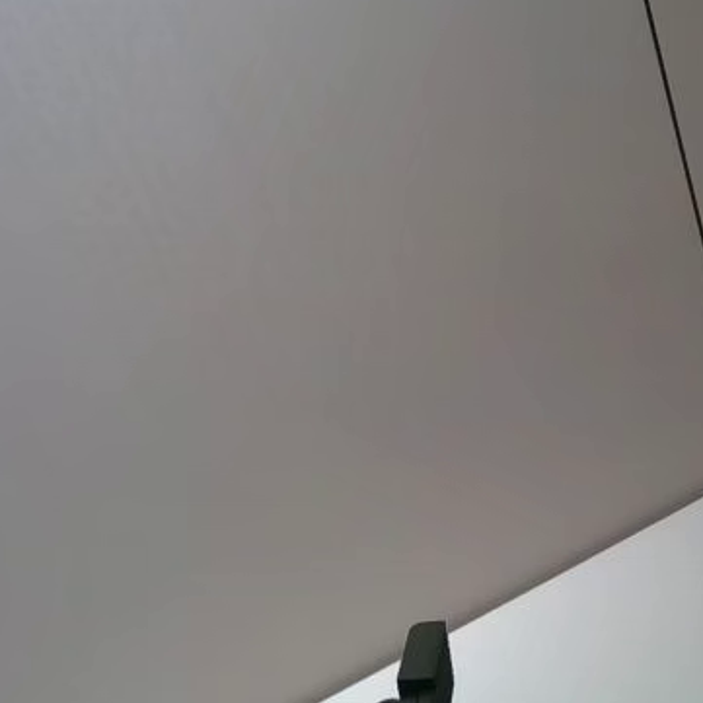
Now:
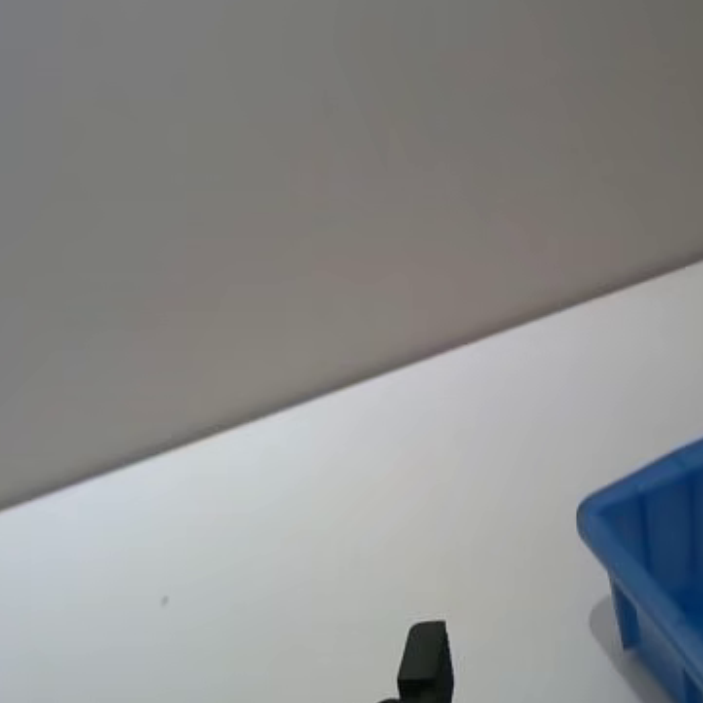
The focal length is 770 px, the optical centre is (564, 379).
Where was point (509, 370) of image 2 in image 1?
[504, 651]
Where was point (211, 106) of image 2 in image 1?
[194, 441]
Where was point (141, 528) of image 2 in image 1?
out of view
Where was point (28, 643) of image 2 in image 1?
out of view
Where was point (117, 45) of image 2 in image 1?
[108, 405]
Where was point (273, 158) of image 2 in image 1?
[255, 478]
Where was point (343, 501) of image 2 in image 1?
out of view
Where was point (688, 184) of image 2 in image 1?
[663, 432]
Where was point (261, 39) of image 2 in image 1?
[238, 377]
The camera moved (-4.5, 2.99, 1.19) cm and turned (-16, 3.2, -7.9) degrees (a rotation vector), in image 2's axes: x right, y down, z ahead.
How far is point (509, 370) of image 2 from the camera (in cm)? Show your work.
Match in image 1: (504, 651)
Lens distortion: small
With the camera's turn undone = (504, 651) rotated by (16, -3.2, 7.9) degrees = (444, 414)
Disparity in x = 444 - 509 = -65 px
Pixels from centre = 444 - 564 = -120 px
Depth = (focal length * move right - pixels from centre * move ahead) / disparity = (770 * (-4.5) - (-120) * 1.19) / (-65) = (-3465 - (-142.8)) / (-65) = -3322.2 / (-65) = 51.1 cm
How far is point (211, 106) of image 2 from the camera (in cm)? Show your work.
Match in image 1: (194, 441)
Lens distortion: small
With the camera's turn undone = (194, 441) rotated by (16, -3.2, 7.9) degrees = (139, 165)
Disparity in x = 139 - 211 = -72 px
Pixels from centre = 139 - 564 = -425 px
Depth = (focal length * move right - pixels from centre * move ahead) / disparity = (770 * (-4.5) - (-425) * 1.19) / (-72) = (-3465 - (-505.75)) / (-72) = -2959.25 / (-72) = 41.1 cm
